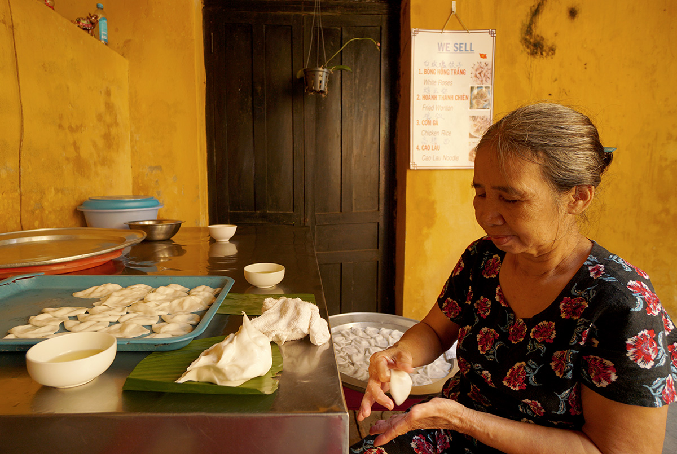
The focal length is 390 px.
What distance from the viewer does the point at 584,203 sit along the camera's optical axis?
1073 mm

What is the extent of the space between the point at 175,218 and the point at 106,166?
68cm

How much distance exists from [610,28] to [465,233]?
7.18 ft

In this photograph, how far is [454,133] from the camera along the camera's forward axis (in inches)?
133

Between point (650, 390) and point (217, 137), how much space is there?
343 cm

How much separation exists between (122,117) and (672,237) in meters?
4.95

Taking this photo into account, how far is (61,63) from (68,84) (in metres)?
0.12

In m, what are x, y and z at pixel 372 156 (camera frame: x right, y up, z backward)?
(0.32, 0.67, -3.70)

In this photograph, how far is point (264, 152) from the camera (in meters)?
3.57

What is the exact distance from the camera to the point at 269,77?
3.49m

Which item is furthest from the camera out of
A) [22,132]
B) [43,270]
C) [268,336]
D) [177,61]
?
[177,61]

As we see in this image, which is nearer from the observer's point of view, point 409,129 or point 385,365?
point 385,365

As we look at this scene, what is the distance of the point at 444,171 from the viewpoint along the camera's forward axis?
135 inches

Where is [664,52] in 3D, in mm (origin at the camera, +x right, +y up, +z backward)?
(2889, 1543, -3424)

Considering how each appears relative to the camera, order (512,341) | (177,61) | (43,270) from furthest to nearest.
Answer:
(177,61)
(43,270)
(512,341)

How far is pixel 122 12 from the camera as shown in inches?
122

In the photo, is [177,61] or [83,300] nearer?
[83,300]

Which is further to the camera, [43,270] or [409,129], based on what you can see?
[409,129]

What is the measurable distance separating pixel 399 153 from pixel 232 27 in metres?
1.87

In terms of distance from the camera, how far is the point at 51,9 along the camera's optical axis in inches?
89.4

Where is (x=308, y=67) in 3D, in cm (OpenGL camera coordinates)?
(-24, 130, -315)

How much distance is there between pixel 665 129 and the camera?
11.5ft

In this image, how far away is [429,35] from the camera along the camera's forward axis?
10.7ft
